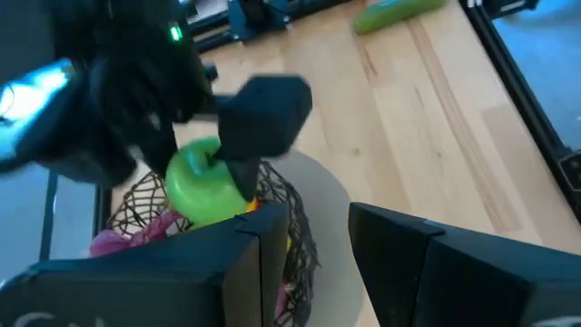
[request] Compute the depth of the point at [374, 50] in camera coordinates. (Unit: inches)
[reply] roughly 20.5 in
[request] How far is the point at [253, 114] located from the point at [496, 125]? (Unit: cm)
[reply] roughly 41.4 cm
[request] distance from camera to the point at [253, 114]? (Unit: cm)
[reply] roughly 16.0 cm
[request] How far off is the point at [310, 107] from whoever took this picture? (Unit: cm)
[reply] roughly 19.0 cm
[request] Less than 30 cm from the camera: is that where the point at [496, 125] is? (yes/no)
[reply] no
